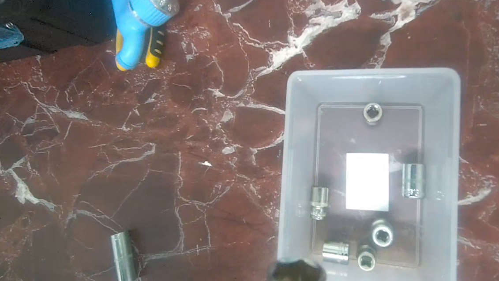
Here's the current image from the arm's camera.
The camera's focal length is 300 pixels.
<question>What gripper opening do I need for the white label @ (366, 164) (cm)?</question>
<answer>4cm</answer>
